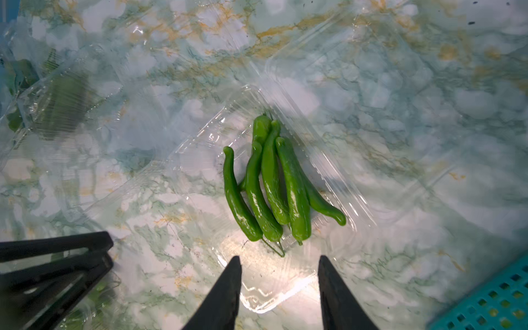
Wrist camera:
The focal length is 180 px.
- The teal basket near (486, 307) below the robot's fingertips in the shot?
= yes
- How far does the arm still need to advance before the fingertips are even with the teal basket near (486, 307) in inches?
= 1
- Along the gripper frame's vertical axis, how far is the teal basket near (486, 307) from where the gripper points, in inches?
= 3 down
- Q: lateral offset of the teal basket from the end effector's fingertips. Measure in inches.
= 7 right
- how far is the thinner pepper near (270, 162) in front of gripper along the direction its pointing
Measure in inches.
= 4
